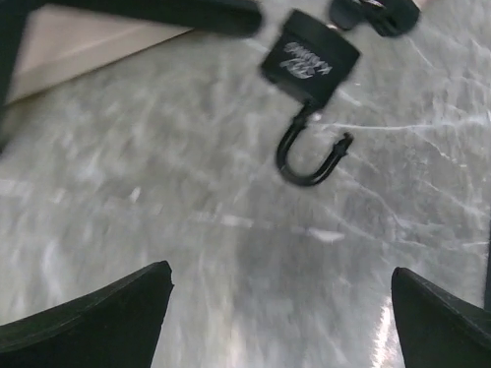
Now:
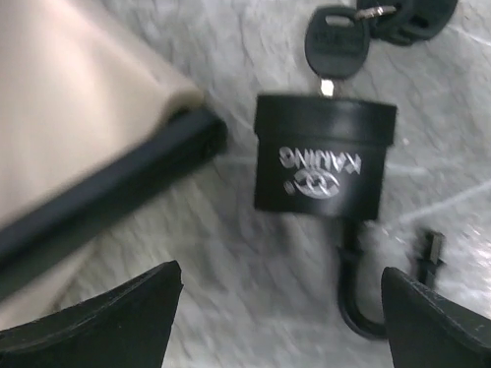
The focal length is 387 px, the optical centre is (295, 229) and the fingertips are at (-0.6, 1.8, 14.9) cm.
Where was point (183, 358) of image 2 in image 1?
[160, 148]
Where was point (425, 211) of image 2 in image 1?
[350, 126]
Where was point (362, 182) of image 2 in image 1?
[325, 81]
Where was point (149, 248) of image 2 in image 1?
[173, 71]
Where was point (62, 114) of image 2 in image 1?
out of view
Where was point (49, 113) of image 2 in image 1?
out of view
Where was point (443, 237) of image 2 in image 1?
[353, 140]
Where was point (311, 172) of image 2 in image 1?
[300, 62]
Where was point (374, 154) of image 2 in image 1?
[338, 70]
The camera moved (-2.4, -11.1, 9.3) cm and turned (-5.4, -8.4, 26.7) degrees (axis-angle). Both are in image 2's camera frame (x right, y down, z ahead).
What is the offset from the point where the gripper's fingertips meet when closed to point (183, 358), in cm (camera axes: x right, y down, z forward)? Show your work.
In image 1: (160, 148)
Lens distortion: small
Corrected for the turn = (160, 148) rotated by (5.4, 8.4, -26.7) degrees = (188, 170)
Parallax in y = 170 - 358 = -188 px
Pixels from centre = 170 - 229 = -59 px
Depth = (focal length · move down - pixels from centre · move ahead) / parallax = (387 · (-11.1) - (-59) · 9.3) / (-188) = (-4295.7 - (-548.7)) / (-188) = -3747 / (-188) = 19.9 cm
Right of the camera = (x - centre x) · depth / focal length = (183 - 295) · 19.9 / 387 = -5.8 cm
Down from the camera = (y - centre y) · depth / focal length = (358 - 229) · 19.9 / 387 = 6.6 cm
From the fingertips = (right, down, depth) - fingertips = (-5.8, 6.6, 19.9) - (-0.6, 1.8, 14.9) = (-5.2, 4.8, 5.0) cm
Between the fingers? no
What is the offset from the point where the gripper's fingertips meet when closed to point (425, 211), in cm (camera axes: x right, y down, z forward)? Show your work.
In image 1: (350, 126)
Lens distortion: small
Corrected for the turn = (350, 126) rotated by (5.4, 8.4, -26.7) degrees = (346, 56)
Parallax in y = 56 - 211 = -155 px
Pixels from centre = 56 - 229 = -173 px
Depth = (focal length · move down - pixels from centre · move ahead) / parallax = (387 · (-11.1) - (-173) · 9.3) / (-155) = (-4295.7 - (-1608.9)) / (-155) = -2686.8 / (-155) = 17.3 cm
Right of the camera = (x - centre x) · depth / focal length = (425 - 295) · 17.3 / 387 = 5.8 cm
Down from the camera = (y - centre y) · depth / focal length = (211 - 229) · 17.3 / 387 = -0.8 cm
From the fingertips = (right, down, depth) - fingertips = (5.8, -0.8, 17.3) - (-0.6, 1.8, 14.9) = (6.4, -2.6, 2.4) cm
Between the fingers? no
